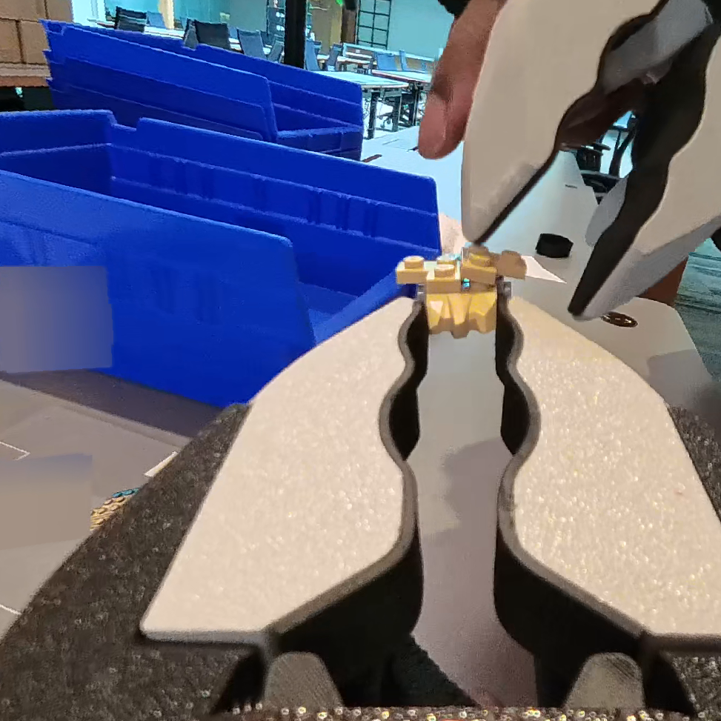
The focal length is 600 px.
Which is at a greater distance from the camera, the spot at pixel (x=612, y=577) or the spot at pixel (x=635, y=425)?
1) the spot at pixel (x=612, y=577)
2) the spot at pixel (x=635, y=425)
2)

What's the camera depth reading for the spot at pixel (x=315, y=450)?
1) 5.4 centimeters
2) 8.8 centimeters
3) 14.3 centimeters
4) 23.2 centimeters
2)

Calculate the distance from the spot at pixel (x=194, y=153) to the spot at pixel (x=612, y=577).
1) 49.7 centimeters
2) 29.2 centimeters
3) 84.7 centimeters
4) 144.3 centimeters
1)

